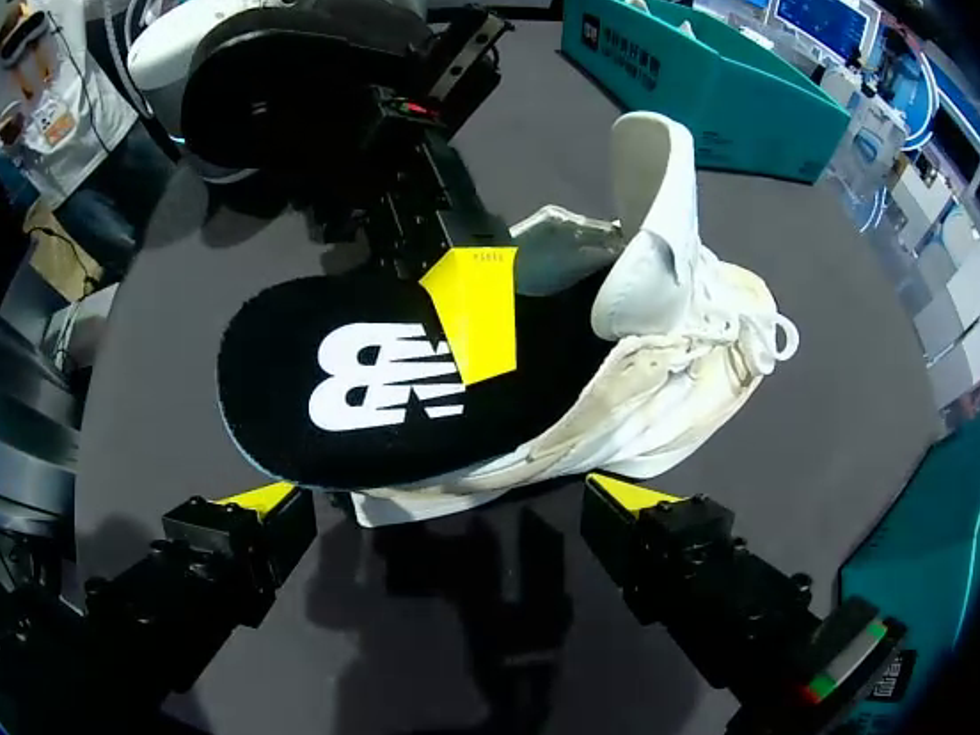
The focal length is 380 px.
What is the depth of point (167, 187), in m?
0.37
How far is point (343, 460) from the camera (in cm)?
8.3
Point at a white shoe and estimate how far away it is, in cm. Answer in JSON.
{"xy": [666, 370], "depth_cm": 10.9}
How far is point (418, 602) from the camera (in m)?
0.16
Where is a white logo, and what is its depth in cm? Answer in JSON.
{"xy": [402, 347], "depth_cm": 10.3}
